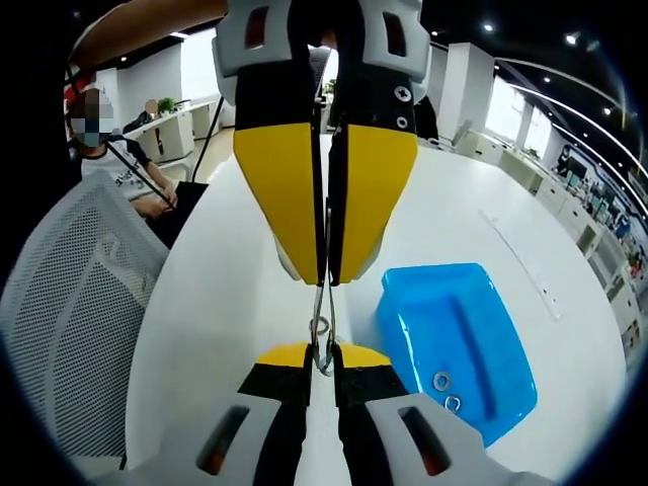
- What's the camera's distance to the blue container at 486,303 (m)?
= 0.168
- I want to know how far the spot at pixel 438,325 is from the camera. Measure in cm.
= 19.0
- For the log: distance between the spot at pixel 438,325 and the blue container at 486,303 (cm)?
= 5.7
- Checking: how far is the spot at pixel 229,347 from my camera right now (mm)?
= 164
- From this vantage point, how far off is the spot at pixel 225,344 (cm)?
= 16.5
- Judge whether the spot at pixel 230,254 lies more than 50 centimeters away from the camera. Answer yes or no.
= no
